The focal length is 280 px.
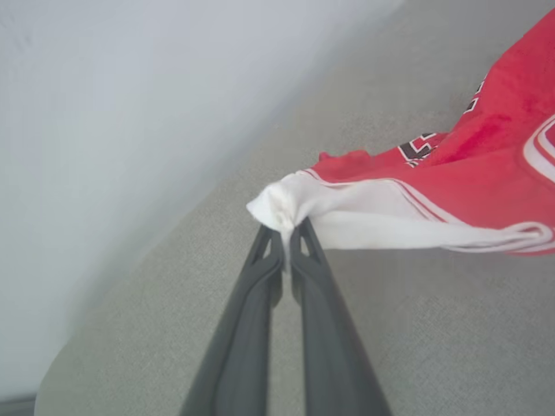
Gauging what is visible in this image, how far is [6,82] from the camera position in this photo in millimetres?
355

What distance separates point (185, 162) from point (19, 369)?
2.062 ft

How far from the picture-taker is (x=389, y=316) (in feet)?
0.96

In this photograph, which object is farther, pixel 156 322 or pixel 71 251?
pixel 71 251

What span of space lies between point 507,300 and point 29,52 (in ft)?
2.01

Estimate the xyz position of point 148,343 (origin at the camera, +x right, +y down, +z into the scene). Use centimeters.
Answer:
(-16.5, 17.4, 37.7)

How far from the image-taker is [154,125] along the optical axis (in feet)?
1.60

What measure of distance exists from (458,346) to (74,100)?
1.850ft

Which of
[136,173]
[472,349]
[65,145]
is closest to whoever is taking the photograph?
[472,349]

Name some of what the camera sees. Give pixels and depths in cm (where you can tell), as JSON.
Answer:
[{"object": "garment", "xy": [510, 167]}, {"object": "tabletop", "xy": [451, 334], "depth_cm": 26.8}]

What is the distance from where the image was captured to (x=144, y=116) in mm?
471

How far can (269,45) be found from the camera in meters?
0.50

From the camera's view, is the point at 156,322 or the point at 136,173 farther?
the point at 136,173

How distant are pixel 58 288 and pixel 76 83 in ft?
1.37

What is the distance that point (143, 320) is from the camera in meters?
0.40

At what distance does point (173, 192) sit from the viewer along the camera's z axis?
59.4cm

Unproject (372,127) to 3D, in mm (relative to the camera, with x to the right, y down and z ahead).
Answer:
(144, -122, 414)

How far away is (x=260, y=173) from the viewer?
45.9cm
